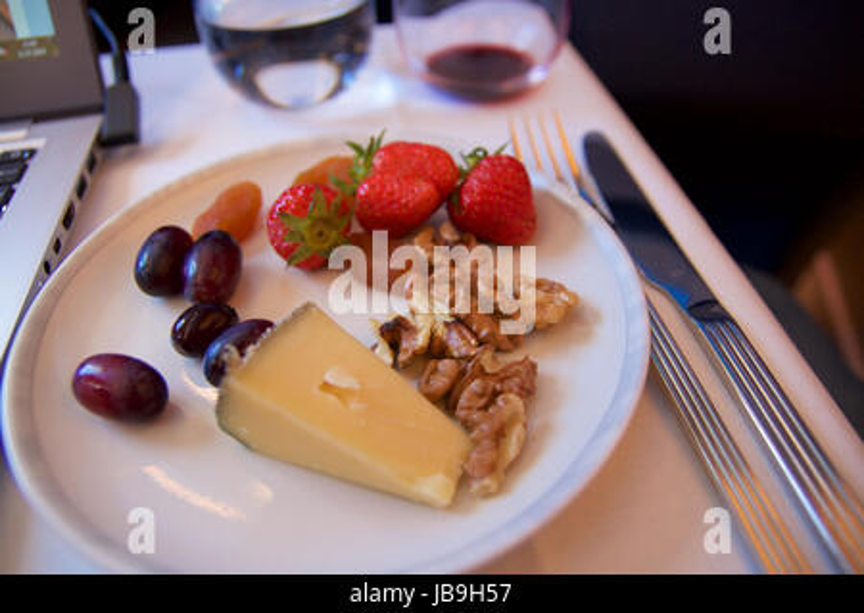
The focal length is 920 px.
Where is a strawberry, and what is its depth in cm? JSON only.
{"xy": [400, 183], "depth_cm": 30.0}
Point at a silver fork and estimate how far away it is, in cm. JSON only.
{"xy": [690, 400], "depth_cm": 25.1}
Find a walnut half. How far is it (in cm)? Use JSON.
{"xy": [496, 444], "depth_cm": 23.4}
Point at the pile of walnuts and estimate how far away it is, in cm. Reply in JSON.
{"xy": [473, 362], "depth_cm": 25.8}
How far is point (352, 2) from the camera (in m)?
0.38
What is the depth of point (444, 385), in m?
0.25
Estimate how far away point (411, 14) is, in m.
0.41
